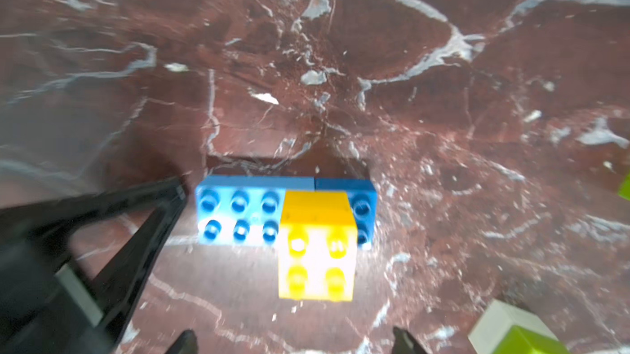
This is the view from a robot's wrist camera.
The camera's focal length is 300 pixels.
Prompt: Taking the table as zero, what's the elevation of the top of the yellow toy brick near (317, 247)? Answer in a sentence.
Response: Measured up from the table, the highest point of the yellow toy brick near (317, 247) is at 0.06 metres.

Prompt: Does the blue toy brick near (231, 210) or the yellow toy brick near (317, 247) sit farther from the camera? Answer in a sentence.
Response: Comparing the yellow toy brick near (317, 247) and the blue toy brick near (231, 210), the more distant object is the blue toy brick.

